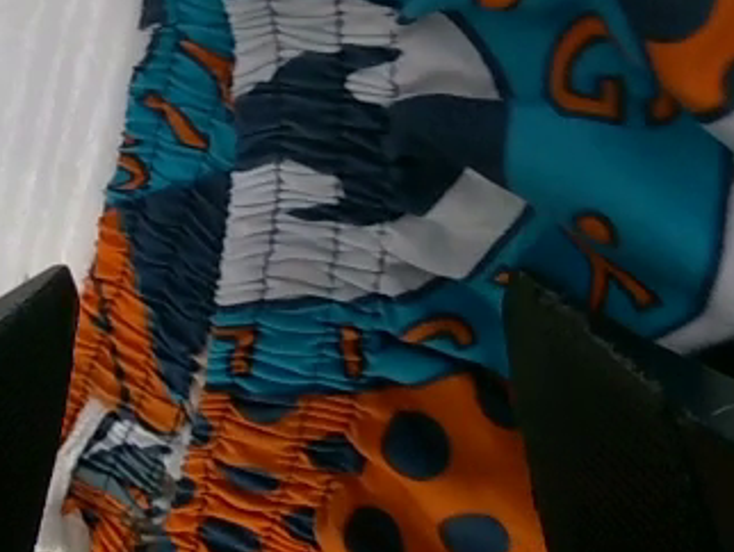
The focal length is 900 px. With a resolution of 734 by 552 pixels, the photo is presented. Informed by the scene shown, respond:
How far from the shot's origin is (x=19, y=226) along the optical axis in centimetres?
17.6

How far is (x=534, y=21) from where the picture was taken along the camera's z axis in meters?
0.129

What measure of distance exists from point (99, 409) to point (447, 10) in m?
0.101

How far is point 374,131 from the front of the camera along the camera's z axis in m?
0.138

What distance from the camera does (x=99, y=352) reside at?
16.9 cm

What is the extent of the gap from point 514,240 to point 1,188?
4.06 inches

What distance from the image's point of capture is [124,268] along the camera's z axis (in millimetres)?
163

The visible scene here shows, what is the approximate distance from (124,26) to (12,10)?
23 millimetres

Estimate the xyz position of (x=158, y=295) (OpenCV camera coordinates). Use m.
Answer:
(-0.038, 0.003, 0.162)

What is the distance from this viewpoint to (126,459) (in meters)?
0.174

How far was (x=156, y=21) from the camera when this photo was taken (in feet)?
0.501

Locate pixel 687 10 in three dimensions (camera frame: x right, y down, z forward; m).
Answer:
(0.044, -0.036, 0.123)

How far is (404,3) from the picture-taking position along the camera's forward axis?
0.435 feet

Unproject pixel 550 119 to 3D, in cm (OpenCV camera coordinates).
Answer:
(2.6, -2.3, 13.0)

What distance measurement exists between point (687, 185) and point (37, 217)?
0.120m

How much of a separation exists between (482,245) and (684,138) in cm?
3.3

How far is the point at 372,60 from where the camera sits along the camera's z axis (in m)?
0.136
